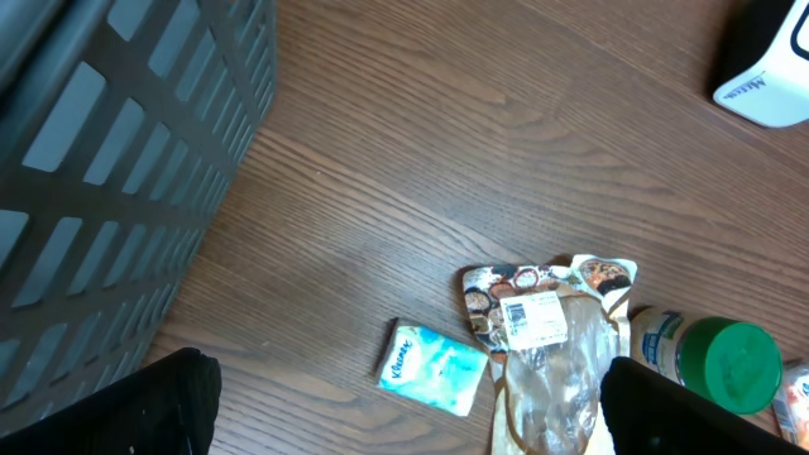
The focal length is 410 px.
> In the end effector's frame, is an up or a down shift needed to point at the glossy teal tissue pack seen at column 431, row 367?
down
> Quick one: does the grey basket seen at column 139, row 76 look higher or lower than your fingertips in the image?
higher
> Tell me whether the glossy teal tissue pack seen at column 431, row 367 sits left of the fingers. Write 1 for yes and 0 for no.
0
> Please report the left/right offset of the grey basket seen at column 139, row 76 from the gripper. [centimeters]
7.9 cm to the left
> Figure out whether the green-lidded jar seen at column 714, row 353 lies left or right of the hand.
right
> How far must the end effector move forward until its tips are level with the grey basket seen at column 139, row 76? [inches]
2.3 in
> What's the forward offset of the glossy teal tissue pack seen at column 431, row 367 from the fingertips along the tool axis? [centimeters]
16.1 cm
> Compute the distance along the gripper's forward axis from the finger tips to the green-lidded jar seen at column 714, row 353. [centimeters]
15.0 cm
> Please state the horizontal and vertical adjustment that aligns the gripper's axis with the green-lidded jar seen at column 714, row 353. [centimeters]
22.0 cm to the right; 13.4 cm down
